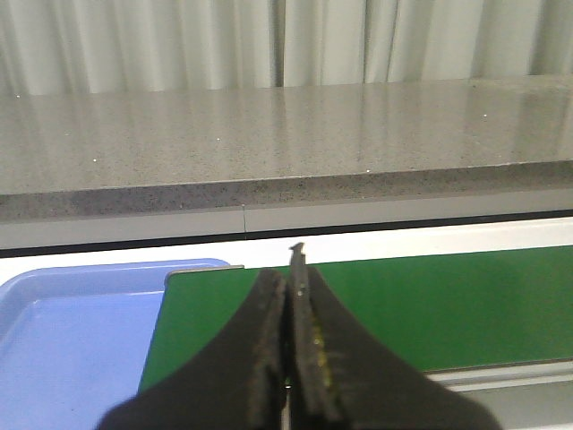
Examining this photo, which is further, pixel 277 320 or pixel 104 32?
pixel 104 32

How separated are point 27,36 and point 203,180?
0.74m

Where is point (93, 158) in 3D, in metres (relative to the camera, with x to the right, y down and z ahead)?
(-0.301, -0.057, 0.686)

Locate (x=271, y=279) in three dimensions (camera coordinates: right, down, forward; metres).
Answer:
(-0.004, 0.021, 0.107)

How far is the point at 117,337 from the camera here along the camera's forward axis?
0.46 m

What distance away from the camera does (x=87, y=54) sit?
104.8cm

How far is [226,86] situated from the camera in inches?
44.38

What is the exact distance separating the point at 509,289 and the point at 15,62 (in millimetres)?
1154

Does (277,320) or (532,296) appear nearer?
(277,320)

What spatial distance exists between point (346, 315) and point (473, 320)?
12.81 inches

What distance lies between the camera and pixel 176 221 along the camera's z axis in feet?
2.01

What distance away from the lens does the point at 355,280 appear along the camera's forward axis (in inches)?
16.73

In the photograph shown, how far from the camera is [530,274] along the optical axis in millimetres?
418

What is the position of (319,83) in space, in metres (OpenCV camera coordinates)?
(0.084, -0.292, 1.153)

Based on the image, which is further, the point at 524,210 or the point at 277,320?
the point at 524,210

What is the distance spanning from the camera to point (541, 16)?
1.13 m

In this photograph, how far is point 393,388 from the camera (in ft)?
0.21

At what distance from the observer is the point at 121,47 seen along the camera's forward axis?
107.7 cm

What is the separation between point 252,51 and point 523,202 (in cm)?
72.0

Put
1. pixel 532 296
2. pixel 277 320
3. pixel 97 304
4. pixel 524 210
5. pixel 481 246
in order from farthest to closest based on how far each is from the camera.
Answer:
1. pixel 524 210
2. pixel 481 246
3. pixel 97 304
4. pixel 532 296
5. pixel 277 320

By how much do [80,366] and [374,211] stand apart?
16.15 inches

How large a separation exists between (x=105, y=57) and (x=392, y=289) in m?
0.95

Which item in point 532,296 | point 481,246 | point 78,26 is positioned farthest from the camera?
point 78,26
